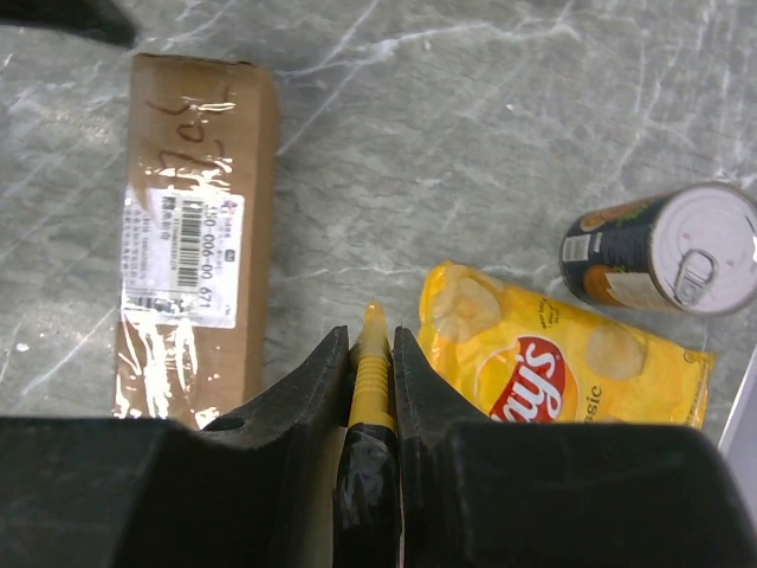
How far are the white label at [182, 241] and the yellow bag at [526, 355] from each other? A rough figure will do.

Around 23 cm

Grasp planning: width of the white label at [182, 241]? A rough figure will do.

Around 6 cm

The cardboard at [204, 117] is how far from the dark can at [677, 251]? A rough figure will do.

Around 27 cm

